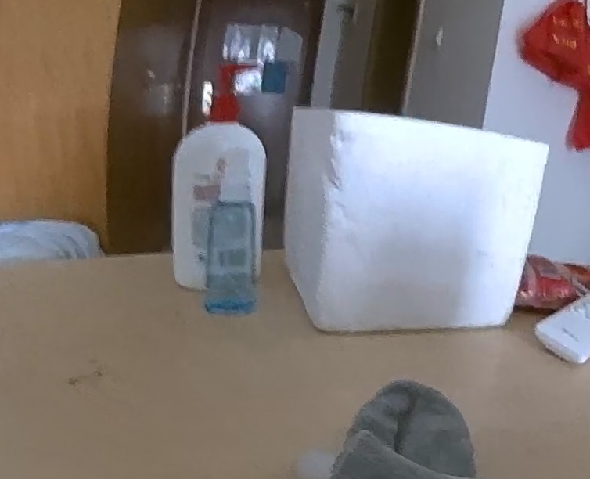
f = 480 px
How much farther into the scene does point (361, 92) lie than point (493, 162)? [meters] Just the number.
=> 2.77
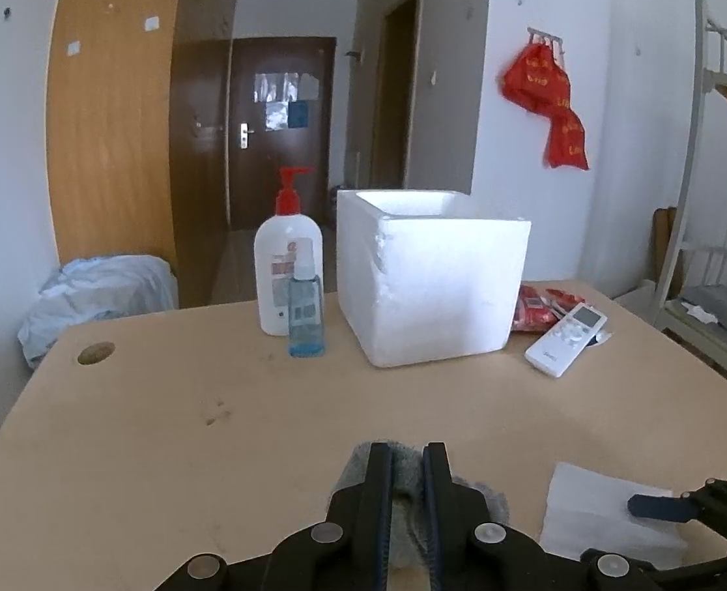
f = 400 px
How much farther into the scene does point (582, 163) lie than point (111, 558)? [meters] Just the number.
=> 1.44
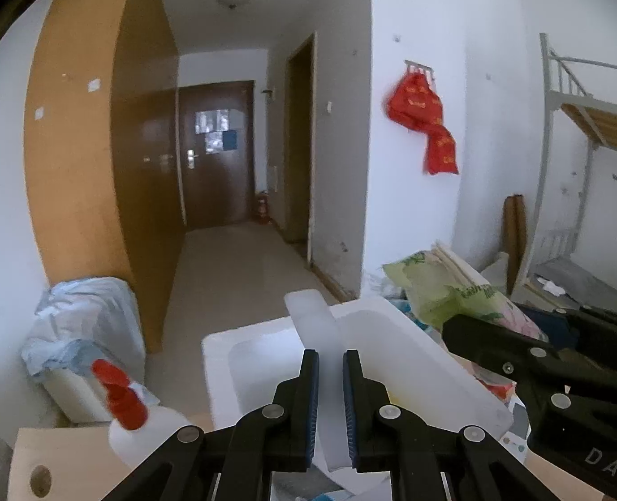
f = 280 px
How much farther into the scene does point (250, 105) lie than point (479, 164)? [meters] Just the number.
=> 1.71
